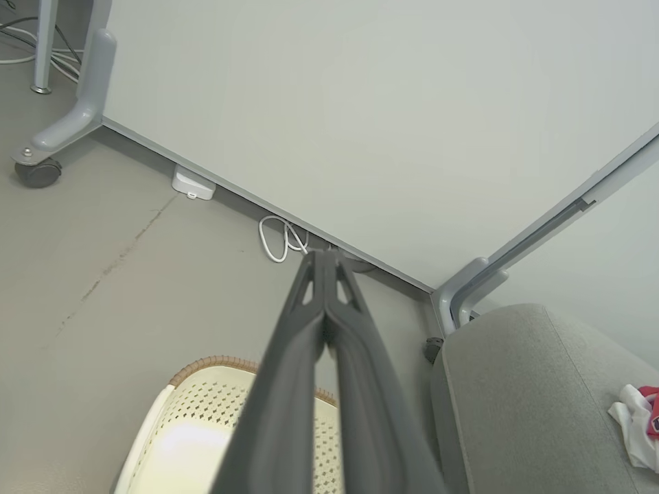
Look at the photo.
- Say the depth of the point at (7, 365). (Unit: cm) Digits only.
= 40.9
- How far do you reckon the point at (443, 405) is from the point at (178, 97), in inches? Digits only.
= 31.2
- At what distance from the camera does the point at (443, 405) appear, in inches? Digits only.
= 25.7
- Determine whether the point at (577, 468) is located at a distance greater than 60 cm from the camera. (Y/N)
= N
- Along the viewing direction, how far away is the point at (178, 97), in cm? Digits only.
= 64.4
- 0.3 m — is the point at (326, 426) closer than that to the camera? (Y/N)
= N
